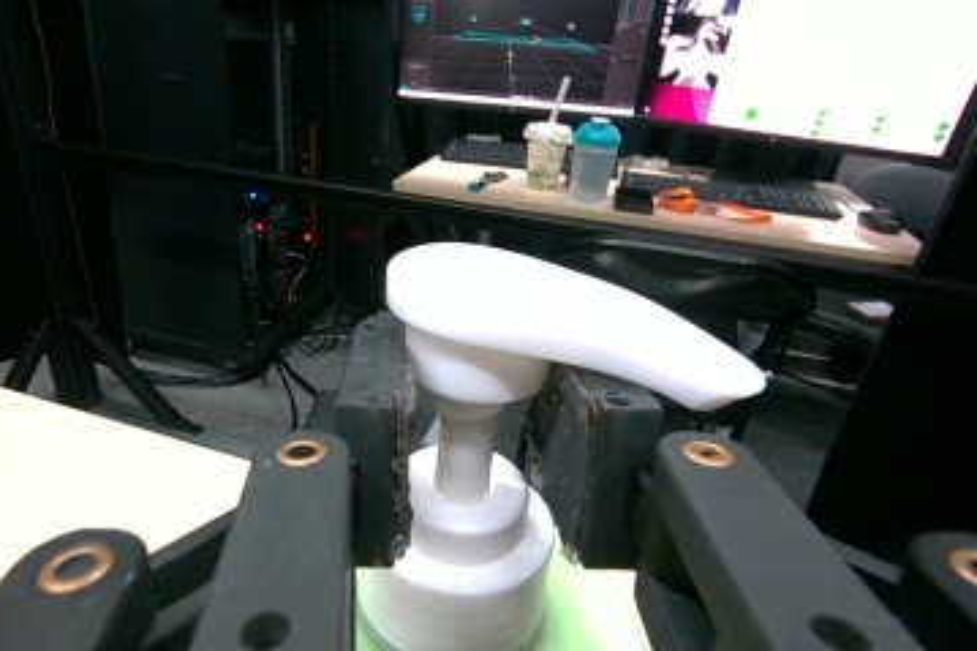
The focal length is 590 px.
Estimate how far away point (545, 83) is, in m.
1.470
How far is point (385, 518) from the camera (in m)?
0.079
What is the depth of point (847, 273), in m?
0.910
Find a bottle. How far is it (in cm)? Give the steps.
Position in the image: (597, 140)
Edge pixels: (588, 203), (600, 117)
Size in pixels = sqrt((600 - 588)^2 + (203 - 117)^2) = 87 px
Real size ≈ 16.8 cm
Distance from the camera = focal length * real size / size in pixels = 590 * 16.8 / 87 = 113.9 cm
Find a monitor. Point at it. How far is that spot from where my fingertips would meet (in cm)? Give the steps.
Where the fingertips would meet: at (467, 358), depth ≈ 11.2 cm
Monitor: at (491, 50), depth ≈ 147.1 cm
Forward = object depth - fingertip depth = 147.1 - 11.2 = 135.9 cm
Right of the fingertips ≈ 16.7 cm
Down from the fingertips ≈ -68.7 cm
Total distance = sqrt(forward^2 + right^2 + down^2) = sqrt(135.9^2 + 16.7^2 + (-68.7)^2) = 153.2 cm
